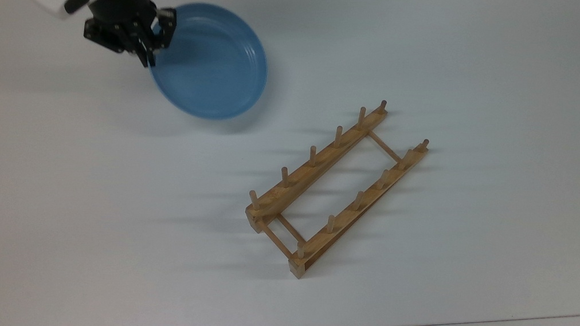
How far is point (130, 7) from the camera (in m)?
0.65
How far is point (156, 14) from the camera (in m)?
0.70
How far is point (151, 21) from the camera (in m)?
0.70
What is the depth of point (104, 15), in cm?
65.1
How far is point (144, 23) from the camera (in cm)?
70.4
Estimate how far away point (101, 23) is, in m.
0.69
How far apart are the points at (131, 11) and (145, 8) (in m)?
0.03
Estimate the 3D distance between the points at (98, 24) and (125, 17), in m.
0.06
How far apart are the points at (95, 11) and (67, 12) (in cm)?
6.5
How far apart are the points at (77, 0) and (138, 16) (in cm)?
11.2
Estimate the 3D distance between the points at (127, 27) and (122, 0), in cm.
7.6
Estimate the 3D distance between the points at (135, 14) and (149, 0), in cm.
3.5
